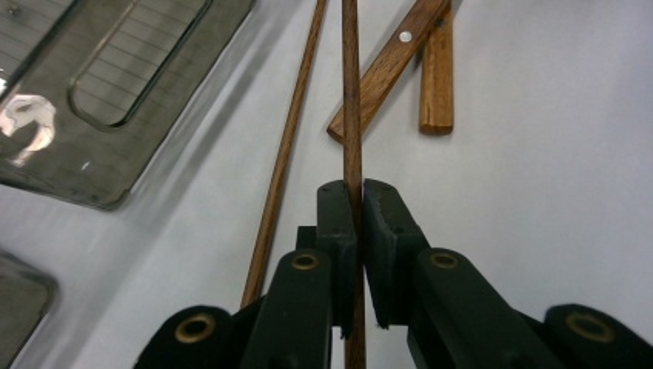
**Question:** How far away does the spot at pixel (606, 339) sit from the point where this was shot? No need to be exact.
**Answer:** 2 in

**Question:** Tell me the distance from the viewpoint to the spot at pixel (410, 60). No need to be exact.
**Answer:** 7 in

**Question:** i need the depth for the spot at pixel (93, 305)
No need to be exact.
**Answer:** 6 in

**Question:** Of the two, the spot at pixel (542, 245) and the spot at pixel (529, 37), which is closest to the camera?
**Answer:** the spot at pixel (542, 245)

